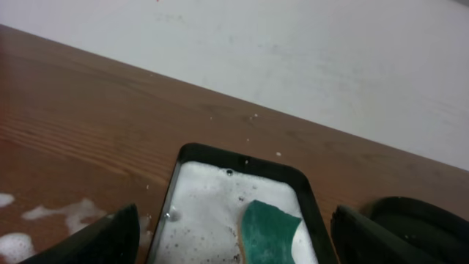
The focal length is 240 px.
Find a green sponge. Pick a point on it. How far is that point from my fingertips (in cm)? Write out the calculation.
Where the fingertips would meet: at (234, 216), depth ≈ 9.5 cm
Green sponge: at (267, 228), depth ≈ 26.0 cm
Forward = object depth - fingertip depth = 26.0 - 9.5 = 16.5 cm
Right of the fingertips ≈ 3.5 cm
Down from the fingertips ≈ 7.1 cm
Distance = √(forward² + right² + down²) = √(16.5² + 3.5² + 7.1²) = 18.3 cm
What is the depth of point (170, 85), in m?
0.56
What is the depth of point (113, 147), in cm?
33.6
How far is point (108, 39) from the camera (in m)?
0.55
